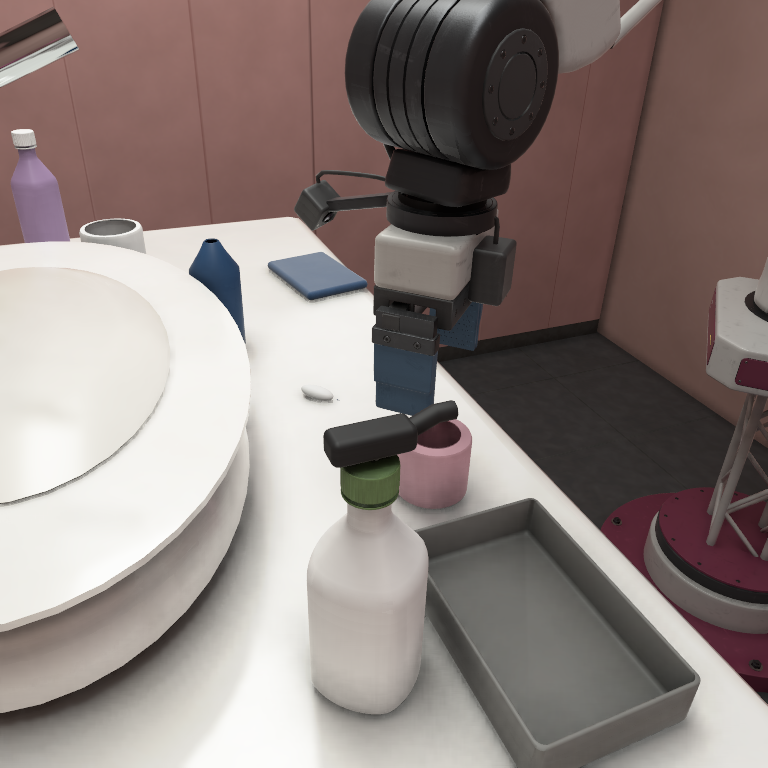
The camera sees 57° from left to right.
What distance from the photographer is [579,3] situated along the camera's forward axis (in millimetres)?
396

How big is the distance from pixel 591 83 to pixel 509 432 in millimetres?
1125

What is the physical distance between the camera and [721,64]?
201.8cm

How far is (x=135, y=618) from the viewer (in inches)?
16.07

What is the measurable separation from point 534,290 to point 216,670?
7.374 feet

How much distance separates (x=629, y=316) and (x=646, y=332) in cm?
10.0

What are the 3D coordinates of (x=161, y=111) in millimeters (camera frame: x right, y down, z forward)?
(-561, -687, 1768)

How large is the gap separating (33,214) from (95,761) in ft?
2.428

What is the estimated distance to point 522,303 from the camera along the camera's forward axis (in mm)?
2528

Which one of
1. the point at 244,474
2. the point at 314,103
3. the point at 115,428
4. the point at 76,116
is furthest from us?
the point at 314,103

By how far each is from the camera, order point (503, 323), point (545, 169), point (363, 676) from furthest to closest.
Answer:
point (503, 323)
point (545, 169)
point (363, 676)

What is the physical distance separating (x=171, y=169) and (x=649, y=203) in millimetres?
1553

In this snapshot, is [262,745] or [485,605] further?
[485,605]

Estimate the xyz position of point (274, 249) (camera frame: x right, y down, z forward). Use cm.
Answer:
(-16.4, -20.1, 105.0)

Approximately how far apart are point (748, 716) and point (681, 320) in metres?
2.116

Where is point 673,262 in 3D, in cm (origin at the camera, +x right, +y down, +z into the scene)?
(95.9, -40.2, 232.3)

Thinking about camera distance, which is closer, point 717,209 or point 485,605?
point 485,605

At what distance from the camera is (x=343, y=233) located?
83.62 inches

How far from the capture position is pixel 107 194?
5.953 ft

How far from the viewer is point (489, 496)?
57.4 centimetres

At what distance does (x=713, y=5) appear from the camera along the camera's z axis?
2.008 metres

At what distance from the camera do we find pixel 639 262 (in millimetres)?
2470

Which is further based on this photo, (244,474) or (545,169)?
(545,169)
